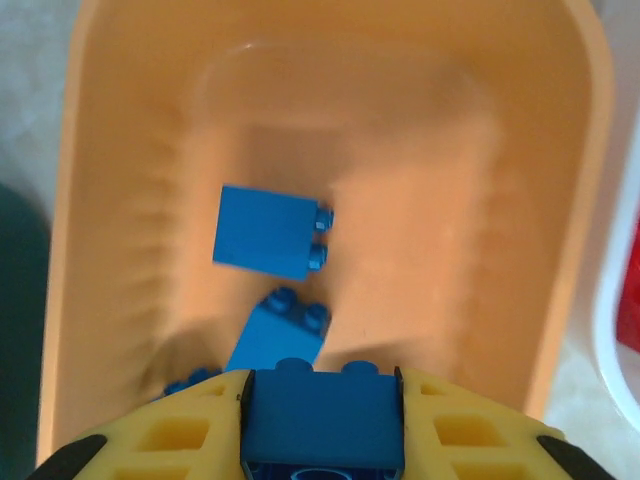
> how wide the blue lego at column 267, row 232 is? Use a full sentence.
The blue lego at column 267, row 232 is roughly 3.2 cm across.
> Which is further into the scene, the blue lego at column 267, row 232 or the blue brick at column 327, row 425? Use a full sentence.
Of the blue lego at column 267, row 232 and the blue brick at column 327, row 425, the one sitting further away is the blue lego.
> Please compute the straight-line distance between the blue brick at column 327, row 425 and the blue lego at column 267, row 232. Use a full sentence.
Between the blue brick at column 327, row 425 and the blue lego at column 267, row 232, the distance is 9.8 cm.
